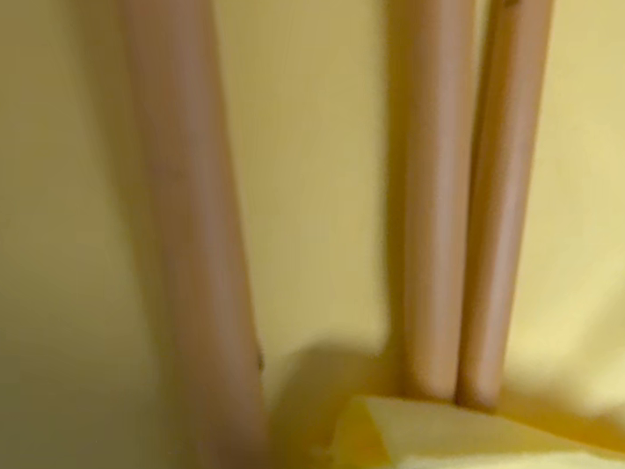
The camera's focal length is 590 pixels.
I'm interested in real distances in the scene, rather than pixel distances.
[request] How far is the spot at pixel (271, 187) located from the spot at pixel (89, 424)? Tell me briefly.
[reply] Looks like 3.1 cm.
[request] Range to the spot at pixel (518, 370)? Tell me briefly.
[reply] The camera is 10.0 cm from the spot at pixel (518, 370).
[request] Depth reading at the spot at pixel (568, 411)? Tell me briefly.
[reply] The camera is 10.9 cm from the spot at pixel (568, 411).
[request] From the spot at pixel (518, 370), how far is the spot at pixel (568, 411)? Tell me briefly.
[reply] Estimated: 1.9 cm.
